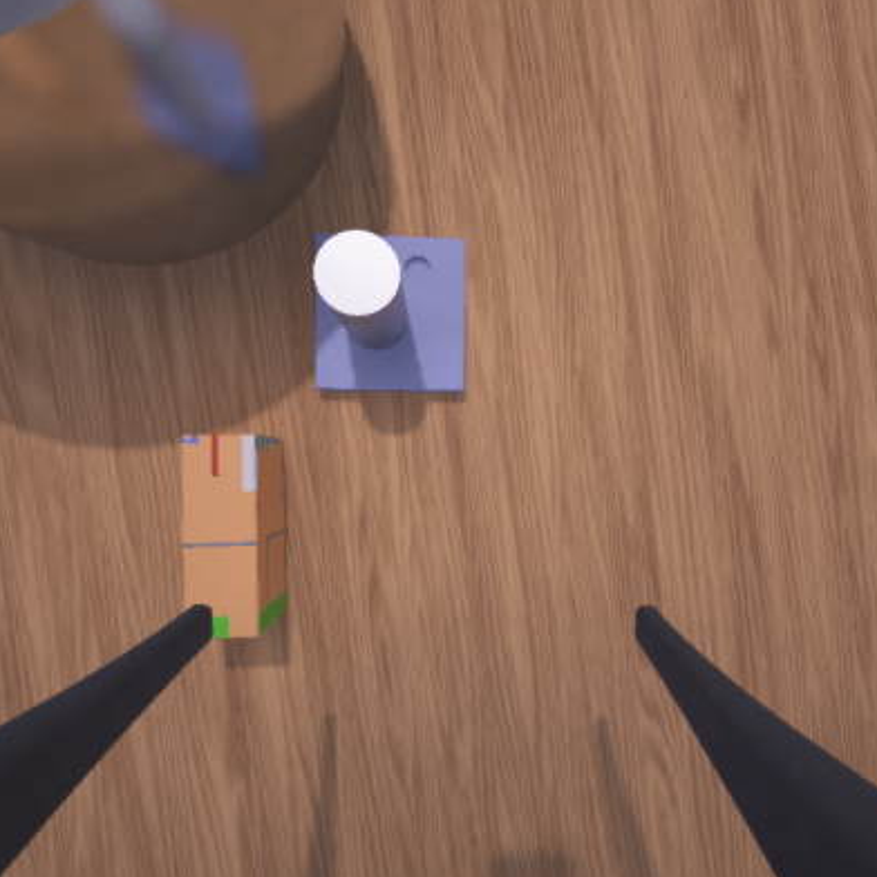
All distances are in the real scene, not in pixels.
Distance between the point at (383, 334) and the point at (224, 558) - 11.2 centimeters
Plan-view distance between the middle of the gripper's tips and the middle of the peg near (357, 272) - 11.1 centimeters
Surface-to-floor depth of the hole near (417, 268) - 0.4 centimeters
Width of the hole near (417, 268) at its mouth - 1.3 centimeters
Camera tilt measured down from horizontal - 88°
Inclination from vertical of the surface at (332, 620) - 90°
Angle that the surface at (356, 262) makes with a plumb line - 90°
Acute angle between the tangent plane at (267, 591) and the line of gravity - 1°
